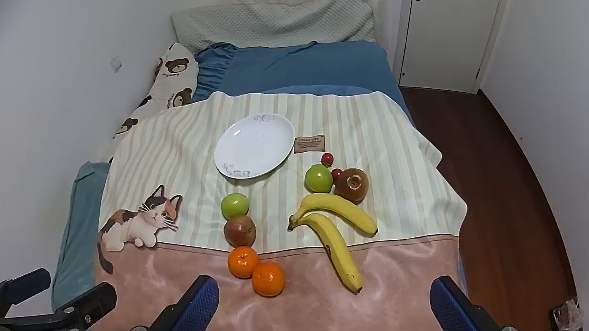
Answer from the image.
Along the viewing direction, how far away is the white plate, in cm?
61.6 centimeters
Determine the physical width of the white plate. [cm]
20.9 centimeters
